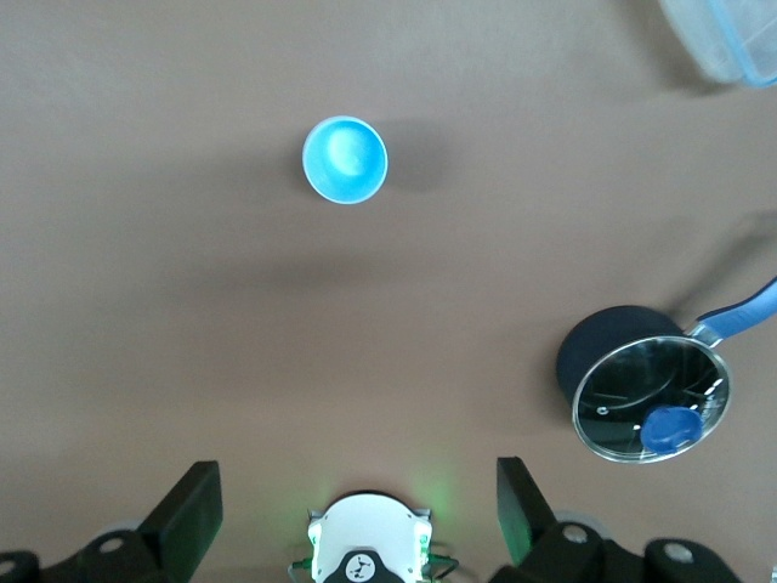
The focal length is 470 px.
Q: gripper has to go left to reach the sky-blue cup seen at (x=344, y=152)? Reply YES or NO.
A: YES
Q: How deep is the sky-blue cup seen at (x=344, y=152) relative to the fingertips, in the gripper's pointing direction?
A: 0.333 m
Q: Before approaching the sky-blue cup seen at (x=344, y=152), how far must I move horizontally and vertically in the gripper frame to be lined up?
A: 0.034 m left / 0.165 m up
